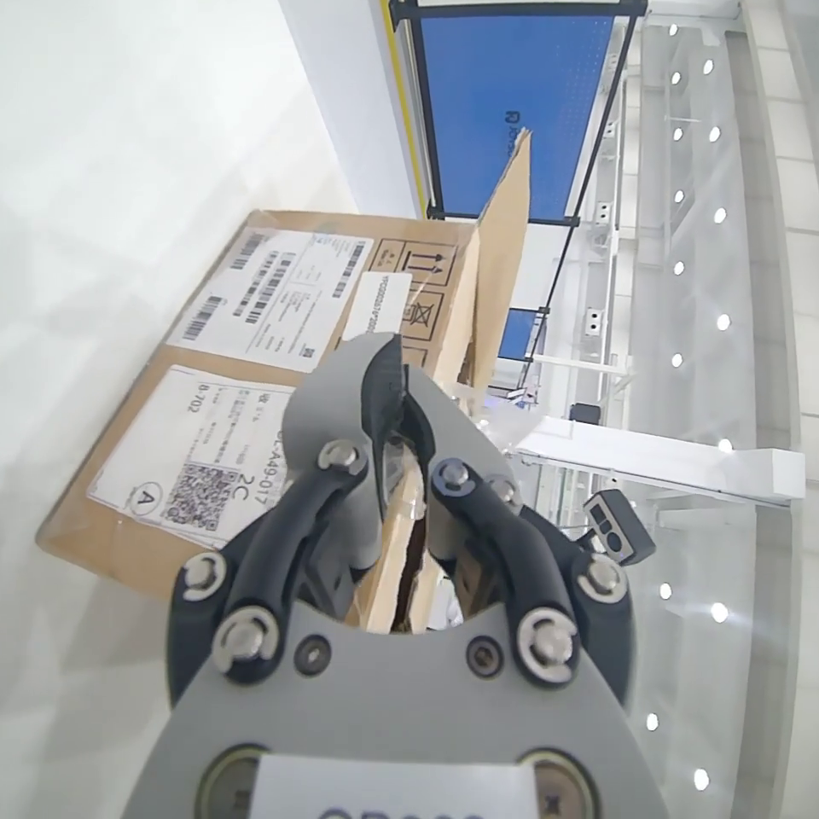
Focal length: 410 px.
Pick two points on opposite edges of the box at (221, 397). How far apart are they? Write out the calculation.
Physical span: about 36.9 cm
Edges: (49, 514), (527, 192)
Apparent span = sqrt((527 - 49)^2 + (514 - 192)^2) = 576 px
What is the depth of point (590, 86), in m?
2.095
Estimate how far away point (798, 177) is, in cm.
478.7
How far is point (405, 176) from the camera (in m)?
2.565
